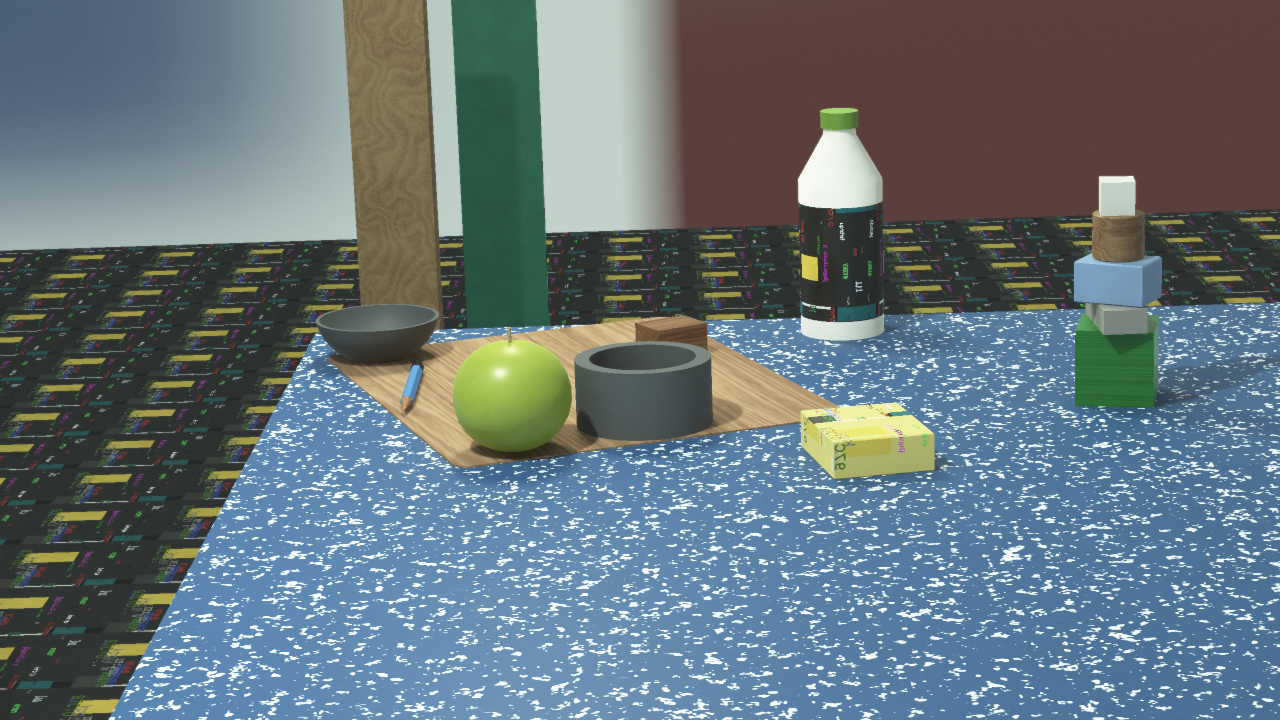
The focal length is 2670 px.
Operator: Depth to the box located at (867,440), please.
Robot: 1.75 m
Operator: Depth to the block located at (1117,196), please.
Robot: 1.89 m
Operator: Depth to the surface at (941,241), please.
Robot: 6.32 m
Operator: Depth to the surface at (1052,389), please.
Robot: 1.96 m
